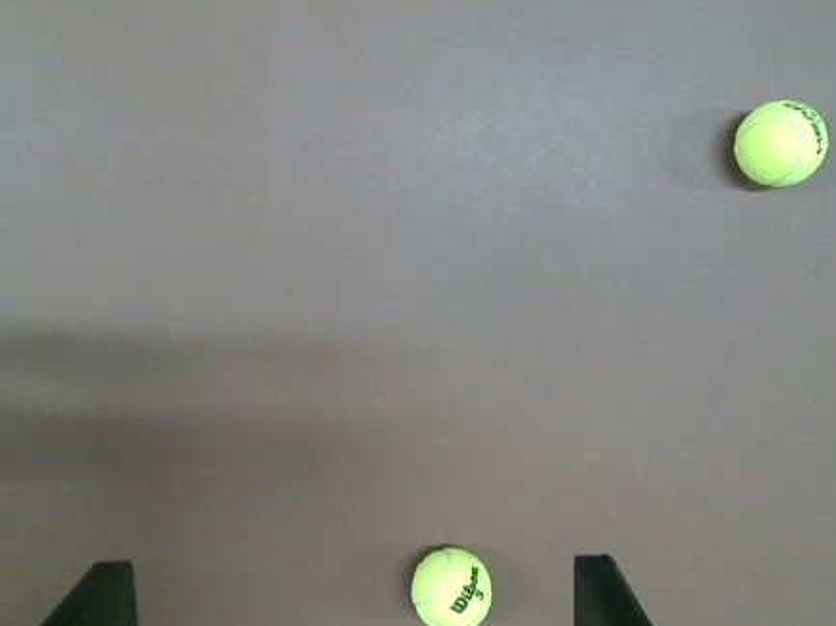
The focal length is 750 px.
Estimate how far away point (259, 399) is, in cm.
65.2
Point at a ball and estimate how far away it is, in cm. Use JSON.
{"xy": [449, 588], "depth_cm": 61.1}
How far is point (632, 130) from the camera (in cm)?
62.2
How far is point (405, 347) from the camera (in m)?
0.646
